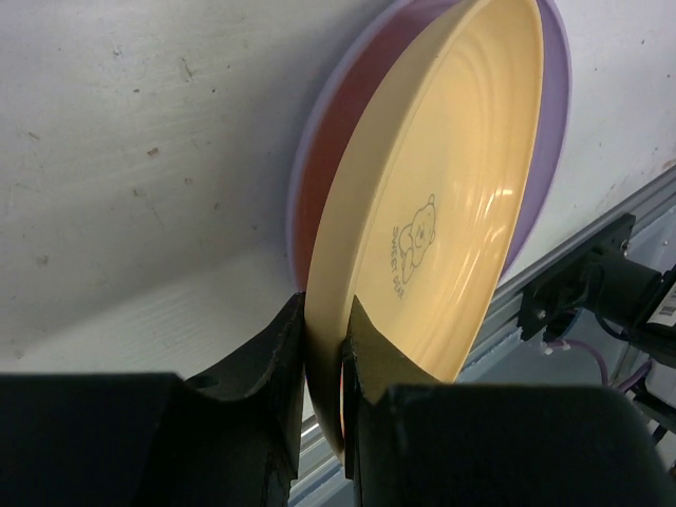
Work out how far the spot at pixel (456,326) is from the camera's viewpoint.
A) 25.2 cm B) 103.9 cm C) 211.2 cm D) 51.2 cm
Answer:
A
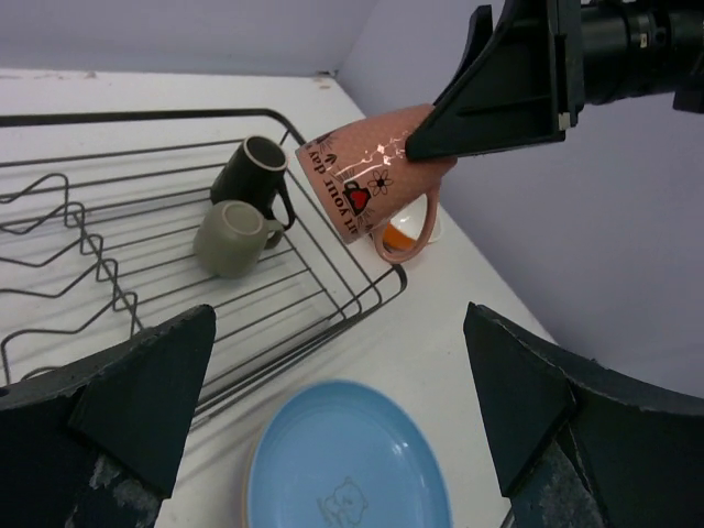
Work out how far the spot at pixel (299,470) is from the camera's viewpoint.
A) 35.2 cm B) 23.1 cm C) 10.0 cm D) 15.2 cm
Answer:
A
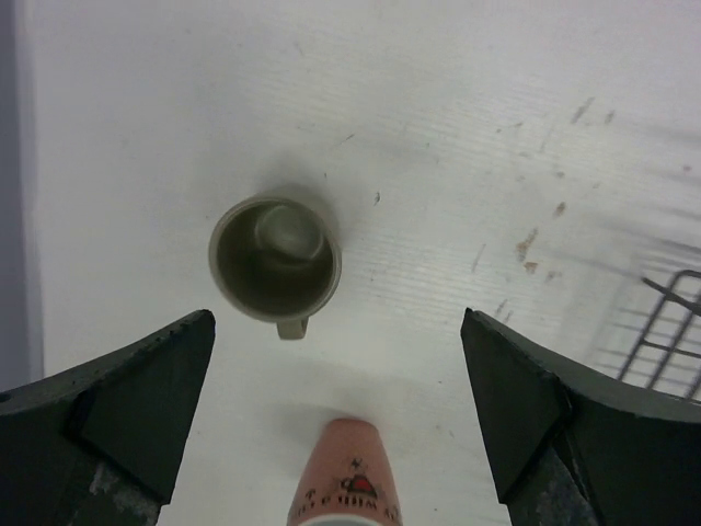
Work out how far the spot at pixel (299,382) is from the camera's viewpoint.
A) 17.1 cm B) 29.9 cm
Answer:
B
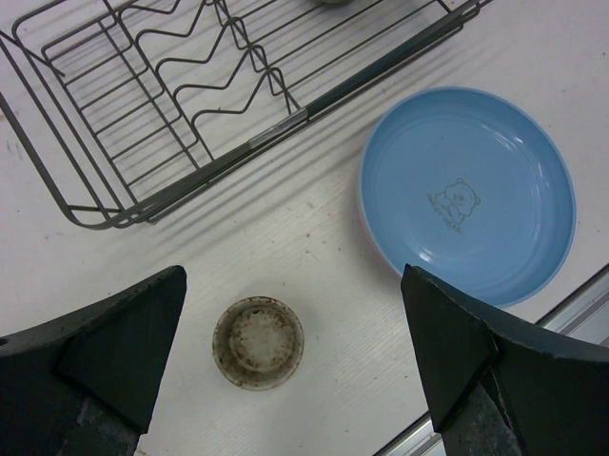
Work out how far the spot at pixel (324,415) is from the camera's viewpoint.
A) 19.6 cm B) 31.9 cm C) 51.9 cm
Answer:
B
